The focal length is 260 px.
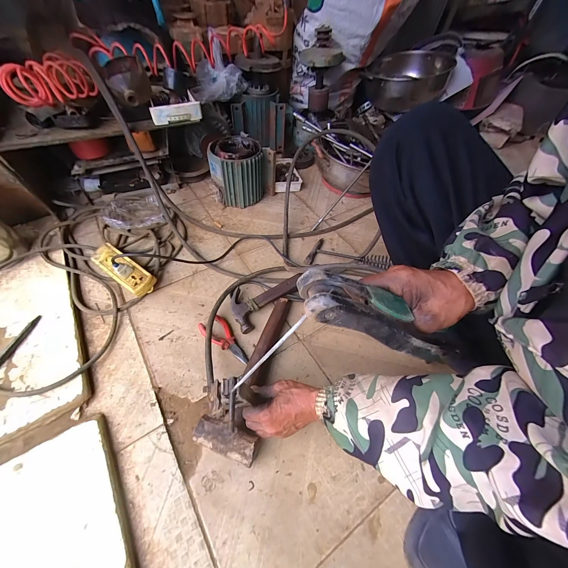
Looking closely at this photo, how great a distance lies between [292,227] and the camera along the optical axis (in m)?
0.776

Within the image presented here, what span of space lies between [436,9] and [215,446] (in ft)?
5.469

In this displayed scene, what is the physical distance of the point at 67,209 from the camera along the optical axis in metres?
0.790

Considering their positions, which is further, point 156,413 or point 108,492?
point 156,413

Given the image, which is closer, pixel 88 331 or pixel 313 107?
pixel 88 331

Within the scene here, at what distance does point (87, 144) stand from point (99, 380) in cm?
62.3

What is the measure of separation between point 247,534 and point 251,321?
1.157ft

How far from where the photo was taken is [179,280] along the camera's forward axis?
25.62 inches

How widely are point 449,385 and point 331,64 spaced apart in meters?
1.002

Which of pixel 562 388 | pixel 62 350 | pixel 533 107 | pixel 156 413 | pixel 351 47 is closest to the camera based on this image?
pixel 562 388

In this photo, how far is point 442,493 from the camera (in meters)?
0.257

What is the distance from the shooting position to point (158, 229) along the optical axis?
2.442 feet

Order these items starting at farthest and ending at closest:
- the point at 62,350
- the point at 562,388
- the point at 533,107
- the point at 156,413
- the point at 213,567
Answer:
the point at 533,107 → the point at 62,350 → the point at 156,413 → the point at 213,567 → the point at 562,388

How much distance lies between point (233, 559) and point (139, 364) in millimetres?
356

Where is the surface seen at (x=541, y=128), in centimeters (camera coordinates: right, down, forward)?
(116.3, -70.3, 116.0)

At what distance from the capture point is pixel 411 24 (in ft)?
3.294

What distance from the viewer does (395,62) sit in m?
1.103

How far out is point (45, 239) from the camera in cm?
70.1

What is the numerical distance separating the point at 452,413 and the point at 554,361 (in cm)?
10.2

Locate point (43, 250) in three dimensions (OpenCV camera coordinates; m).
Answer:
(-0.616, -0.085, 0.658)

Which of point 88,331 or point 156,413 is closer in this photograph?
point 156,413

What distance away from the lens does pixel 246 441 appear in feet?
1.357

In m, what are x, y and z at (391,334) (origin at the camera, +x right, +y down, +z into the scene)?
(0.103, 0.049, 0.247)
